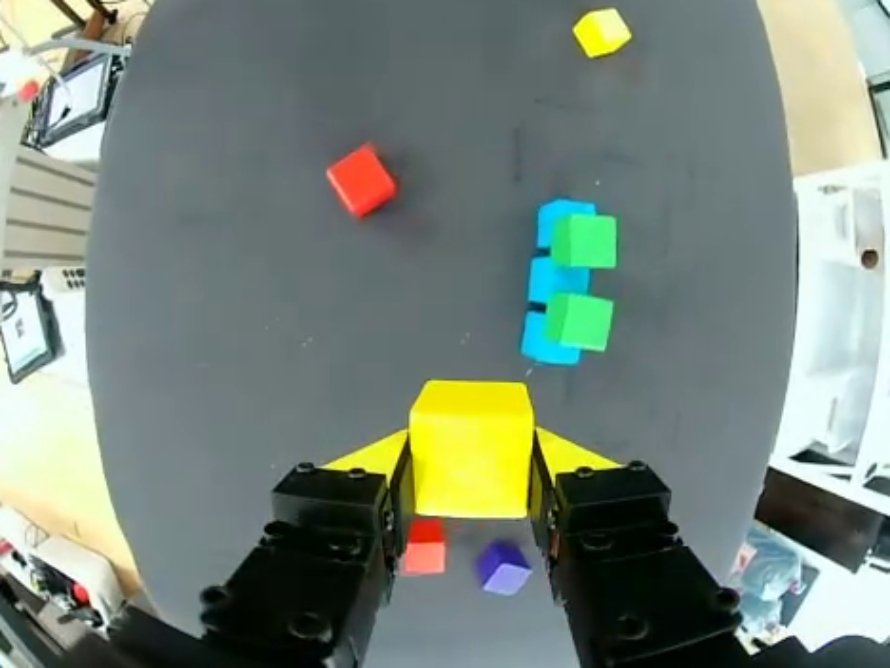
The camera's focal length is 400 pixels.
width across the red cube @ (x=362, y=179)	1.2 inches
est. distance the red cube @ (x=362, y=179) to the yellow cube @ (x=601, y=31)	8.5 inches
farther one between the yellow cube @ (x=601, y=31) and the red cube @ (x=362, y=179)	the yellow cube
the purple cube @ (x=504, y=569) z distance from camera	9.7 inches
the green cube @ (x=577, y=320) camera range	8.7 inches
